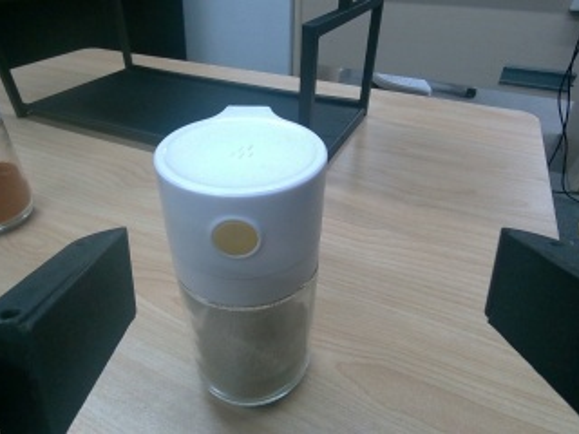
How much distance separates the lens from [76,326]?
0.227 feet

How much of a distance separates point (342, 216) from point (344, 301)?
107mm

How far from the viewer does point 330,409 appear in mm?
216

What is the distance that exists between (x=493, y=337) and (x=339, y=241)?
5.27 inches

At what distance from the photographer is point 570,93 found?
1431 mm

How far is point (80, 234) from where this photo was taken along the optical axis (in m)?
0.35

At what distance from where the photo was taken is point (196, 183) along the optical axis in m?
0.12

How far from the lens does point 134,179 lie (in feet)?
1.41

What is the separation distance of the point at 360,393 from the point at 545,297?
0.17 metres

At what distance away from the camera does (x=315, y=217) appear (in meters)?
0.14

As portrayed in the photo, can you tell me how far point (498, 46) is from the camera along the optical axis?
1.44 meters

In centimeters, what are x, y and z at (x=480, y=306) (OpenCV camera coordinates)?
(13.3, 6.2, 27.9)

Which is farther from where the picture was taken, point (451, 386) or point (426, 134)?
point (426, 134)

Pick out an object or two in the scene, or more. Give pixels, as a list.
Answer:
- pale-spice jar (245,254)

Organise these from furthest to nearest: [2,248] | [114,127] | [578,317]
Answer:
[114,127], [2,248], [578,317]

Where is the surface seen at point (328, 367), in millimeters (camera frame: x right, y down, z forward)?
(23, 91, 238)

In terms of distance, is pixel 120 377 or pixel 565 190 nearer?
pixel 120 377

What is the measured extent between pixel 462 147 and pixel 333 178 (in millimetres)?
178
